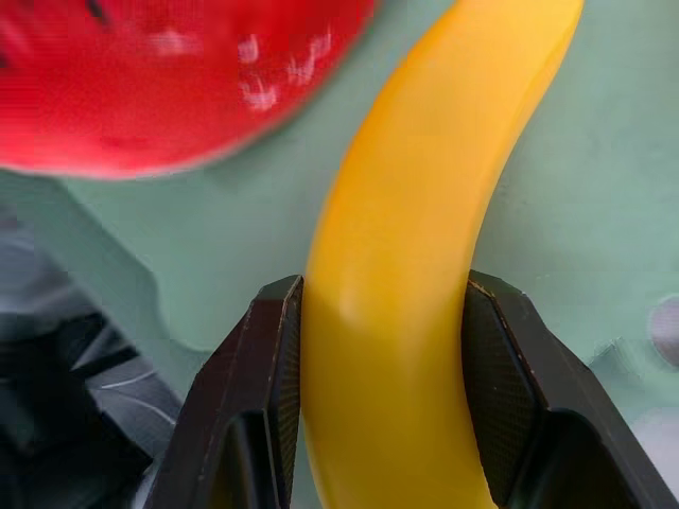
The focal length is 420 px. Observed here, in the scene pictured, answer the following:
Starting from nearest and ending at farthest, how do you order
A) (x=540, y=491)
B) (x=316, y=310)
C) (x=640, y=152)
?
(x=540, y=491) < (x=316, y=310) < (x=640, y=152)

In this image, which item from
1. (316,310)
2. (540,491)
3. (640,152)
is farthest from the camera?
(640,152)

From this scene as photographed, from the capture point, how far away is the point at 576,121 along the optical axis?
108 mm

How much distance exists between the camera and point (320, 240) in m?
0.09

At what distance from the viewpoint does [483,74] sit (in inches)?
3.36

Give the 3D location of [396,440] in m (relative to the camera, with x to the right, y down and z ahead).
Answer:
(0.011, 0.033, 0.073)

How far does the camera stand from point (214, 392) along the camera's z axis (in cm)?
6.1

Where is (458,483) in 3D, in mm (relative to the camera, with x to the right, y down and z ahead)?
(22, 41, 73)

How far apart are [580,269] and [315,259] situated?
68 millimetres

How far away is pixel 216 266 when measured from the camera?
12.8cm

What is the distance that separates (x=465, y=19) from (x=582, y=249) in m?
0.06

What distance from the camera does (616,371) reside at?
9.9 cm

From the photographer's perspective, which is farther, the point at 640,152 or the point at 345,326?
the point at 640,152

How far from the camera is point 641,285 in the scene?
0.329ft

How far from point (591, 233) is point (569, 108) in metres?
0.03

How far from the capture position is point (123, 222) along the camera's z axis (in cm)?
13.8

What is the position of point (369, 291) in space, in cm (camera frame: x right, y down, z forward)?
(0.6, 0.7, 7.7)

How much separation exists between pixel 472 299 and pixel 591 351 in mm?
45

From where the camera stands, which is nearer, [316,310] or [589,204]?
[316,310]

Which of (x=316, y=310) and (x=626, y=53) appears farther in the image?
(x=626, y=53)

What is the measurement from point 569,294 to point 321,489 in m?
0.07

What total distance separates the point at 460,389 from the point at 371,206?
1.53 inches

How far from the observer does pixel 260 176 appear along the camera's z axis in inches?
4.96
